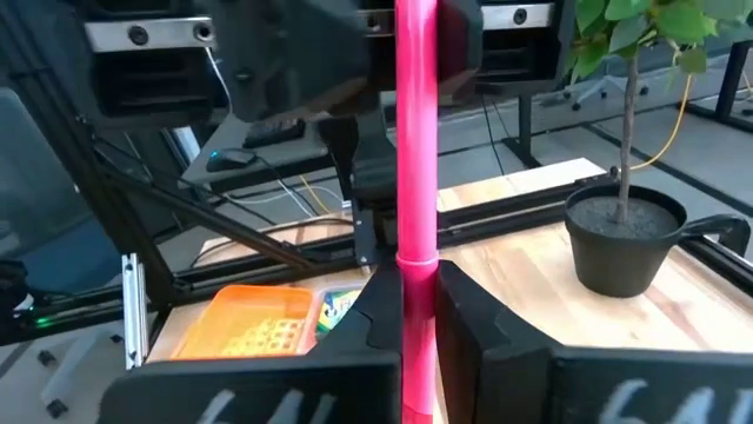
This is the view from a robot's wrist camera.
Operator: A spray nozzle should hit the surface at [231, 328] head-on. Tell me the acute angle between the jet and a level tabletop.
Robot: 84 deg.
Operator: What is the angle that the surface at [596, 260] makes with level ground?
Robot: 78 deg.
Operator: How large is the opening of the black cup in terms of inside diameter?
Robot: 4.6 inches.
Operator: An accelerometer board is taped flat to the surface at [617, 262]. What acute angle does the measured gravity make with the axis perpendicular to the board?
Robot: 78 deg.
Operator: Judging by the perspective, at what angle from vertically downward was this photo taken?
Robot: 59 deg.
